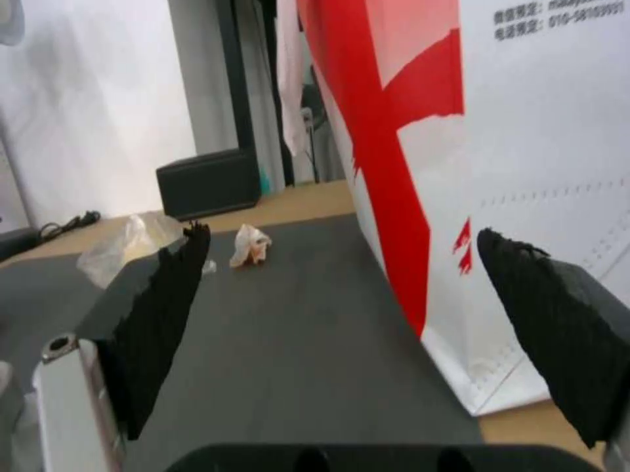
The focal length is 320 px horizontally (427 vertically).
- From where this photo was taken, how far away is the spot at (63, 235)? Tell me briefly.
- Approximately 30.7 in.
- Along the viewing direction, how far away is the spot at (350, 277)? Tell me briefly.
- About 14.6 in from the camera.
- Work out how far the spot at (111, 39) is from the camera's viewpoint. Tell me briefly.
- Around 30.9 in.
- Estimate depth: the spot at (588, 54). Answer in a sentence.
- Its depth is about 5.9 in.
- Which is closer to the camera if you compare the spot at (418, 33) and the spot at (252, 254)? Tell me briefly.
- The spot at (418, 33).
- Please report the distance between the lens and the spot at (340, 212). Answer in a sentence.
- Its depth is about 22.5 in.
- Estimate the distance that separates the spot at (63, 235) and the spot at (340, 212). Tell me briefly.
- Roughly 27.5 in in a straight line.
